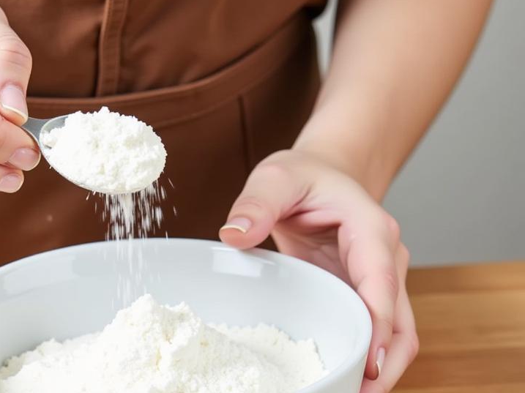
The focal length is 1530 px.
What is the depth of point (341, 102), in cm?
91.2
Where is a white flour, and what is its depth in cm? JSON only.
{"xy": [158, 367], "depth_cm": 67.8}
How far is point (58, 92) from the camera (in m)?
0.916
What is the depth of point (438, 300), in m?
0.942
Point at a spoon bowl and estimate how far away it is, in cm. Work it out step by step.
Pixel: (47, 127)
Edges: (28, 119), (132, 193)
Apparent span = sqrt((132 - 28)^2 + (193 - 119)^2) = 128 px
Physical span: about 6.2 cm
Distance = focal length * physical span / apparent span = 1530 * 6.2 / 128 = 74.1 cm
